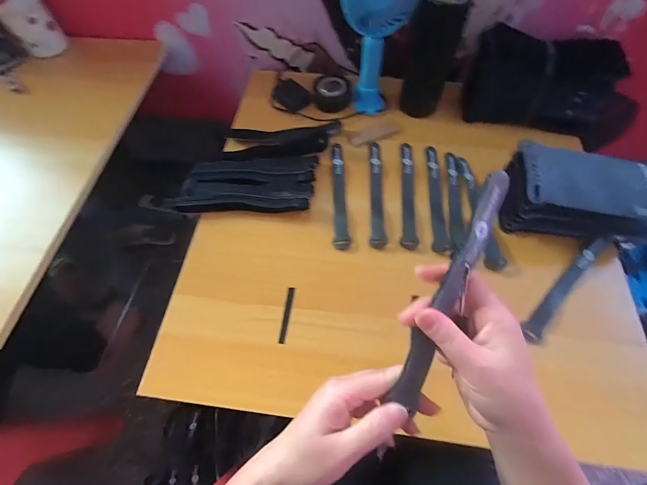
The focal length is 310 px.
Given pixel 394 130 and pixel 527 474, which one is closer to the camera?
pixel 527 474

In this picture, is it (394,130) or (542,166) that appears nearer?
(542,166)

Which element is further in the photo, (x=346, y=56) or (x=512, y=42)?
(x=346, y=56)

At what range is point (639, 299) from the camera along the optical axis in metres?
0.532

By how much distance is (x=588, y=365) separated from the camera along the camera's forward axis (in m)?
0.468

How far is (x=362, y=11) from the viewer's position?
1.630 feet

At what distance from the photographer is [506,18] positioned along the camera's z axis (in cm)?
57.3

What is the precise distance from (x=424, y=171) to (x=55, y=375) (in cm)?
82.5

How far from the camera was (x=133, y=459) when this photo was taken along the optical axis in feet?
2.527

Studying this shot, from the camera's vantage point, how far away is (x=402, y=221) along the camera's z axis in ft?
1.547

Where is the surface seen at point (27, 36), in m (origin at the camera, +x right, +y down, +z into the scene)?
(-0.636, -0.442, 0.673)

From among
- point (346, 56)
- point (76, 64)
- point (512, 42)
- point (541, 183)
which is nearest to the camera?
point (541, 183)

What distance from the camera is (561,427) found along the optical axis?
525 millimetres

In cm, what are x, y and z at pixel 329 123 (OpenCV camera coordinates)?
(1.2, -21.4, 56.4)

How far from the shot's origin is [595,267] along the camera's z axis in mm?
452

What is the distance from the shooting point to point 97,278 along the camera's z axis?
749 mm

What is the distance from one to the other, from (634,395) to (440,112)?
1.746 ft

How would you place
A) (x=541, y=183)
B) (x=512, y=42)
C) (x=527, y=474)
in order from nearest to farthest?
(x=527, y=474)
(x=541, y=183)
(x=512, y=42)

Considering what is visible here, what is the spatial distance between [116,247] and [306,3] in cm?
70.6

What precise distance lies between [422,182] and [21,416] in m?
0.830

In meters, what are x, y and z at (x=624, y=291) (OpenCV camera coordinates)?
(0.404, 0.066, 0.420)

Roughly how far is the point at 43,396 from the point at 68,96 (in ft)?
2.371

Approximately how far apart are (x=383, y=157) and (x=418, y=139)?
8.8 cm
